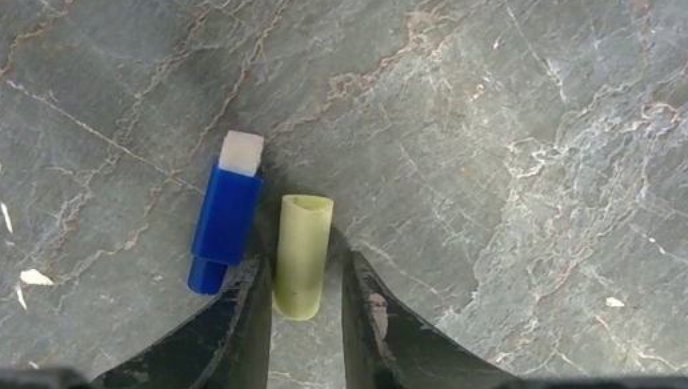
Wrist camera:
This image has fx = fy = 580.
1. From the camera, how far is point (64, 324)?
about 14.9 centimetres
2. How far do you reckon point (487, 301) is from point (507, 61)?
about 6.5 centimetres
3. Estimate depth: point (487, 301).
about 16.3 centimetres
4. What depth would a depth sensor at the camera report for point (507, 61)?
about 14.3 centimetres
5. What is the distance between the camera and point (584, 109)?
about 14.9 centimetres
